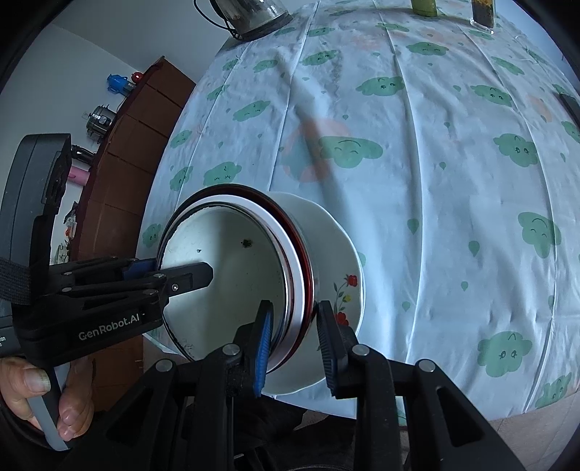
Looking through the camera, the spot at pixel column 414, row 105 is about 8 inches away.
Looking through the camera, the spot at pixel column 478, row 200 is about 6 inches away.
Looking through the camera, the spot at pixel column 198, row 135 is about 14 inches away.
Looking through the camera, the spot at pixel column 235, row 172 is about 11 inches away.
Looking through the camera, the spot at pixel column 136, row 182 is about 59 inches away.
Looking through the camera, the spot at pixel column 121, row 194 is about 55 inches away.
